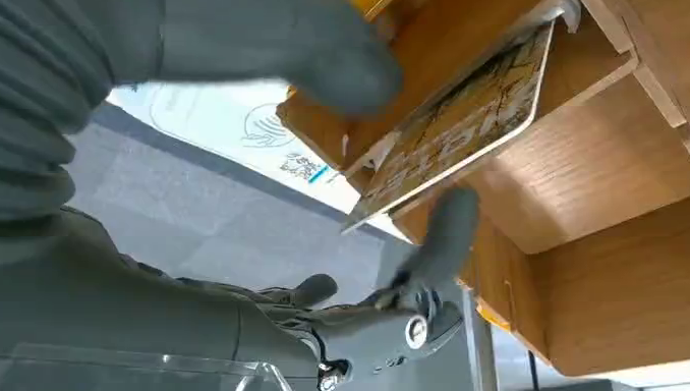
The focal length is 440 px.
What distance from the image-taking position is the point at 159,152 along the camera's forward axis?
4.985 feet

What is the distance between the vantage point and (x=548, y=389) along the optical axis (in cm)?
463.4

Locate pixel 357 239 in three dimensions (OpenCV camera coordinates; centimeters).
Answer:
(6.2, 20.4, 201.6)

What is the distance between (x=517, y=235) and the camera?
8.30 inches

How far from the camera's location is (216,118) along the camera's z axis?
0.731 feet

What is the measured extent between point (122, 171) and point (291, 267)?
3.163ft

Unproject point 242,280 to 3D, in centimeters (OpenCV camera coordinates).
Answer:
(-57.1, 48.0, 250.4)

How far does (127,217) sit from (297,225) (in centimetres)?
72.9

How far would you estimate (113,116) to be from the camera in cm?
137.3

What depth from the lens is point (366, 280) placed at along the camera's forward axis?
240.8cm

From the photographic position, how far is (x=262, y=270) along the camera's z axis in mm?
2357

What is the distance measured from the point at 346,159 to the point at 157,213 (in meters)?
1.912

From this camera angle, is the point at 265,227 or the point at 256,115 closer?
the point at 256,115

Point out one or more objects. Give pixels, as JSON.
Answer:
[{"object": "yellow patterned card", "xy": [467, 118]}]

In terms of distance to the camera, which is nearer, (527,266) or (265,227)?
(527,266)

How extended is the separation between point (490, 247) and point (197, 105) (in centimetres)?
15.5

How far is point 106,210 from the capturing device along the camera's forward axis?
74.90 inches
